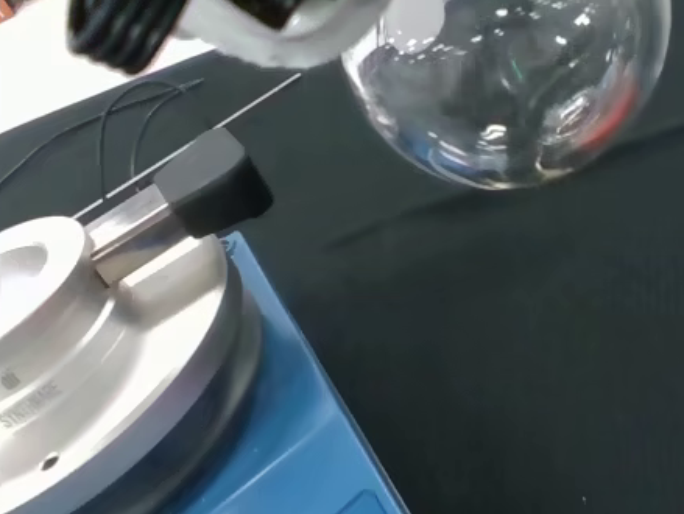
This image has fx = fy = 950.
The spot at pixel <63, 385> to the spot at pixel <106, 377>, how far (centimetres)? Just the number.
1.2

the spot at pixel <234, 354> vs the spot at pixel <483, 265>, which is further away
spot at pixel <483, 265>

Work out whether the spot at pixel <368, 296> or the spot at pixel <63, 385> is the more distant one.
spot at pixel <368, 296>

